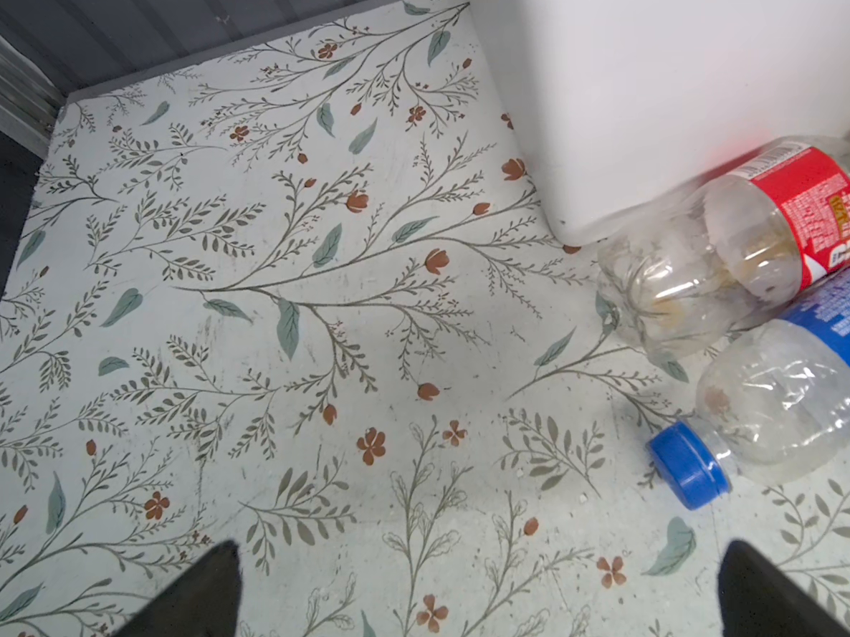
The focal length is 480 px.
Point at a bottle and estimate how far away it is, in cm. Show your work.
Pixel: (702, 266)
Opposite edges: (745, 163), (810, 284)
Size in pixels = sqrt((810 - 745)^2 + (284 - 163)^2) = 137 px
Real size: about 5.5 cm
Depth = focal length * real size / size in pixels = 480 * 5.5 / 137 = 19.3 cm
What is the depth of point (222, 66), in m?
0.408
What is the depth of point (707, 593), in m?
0.203
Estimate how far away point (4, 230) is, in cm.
43.7
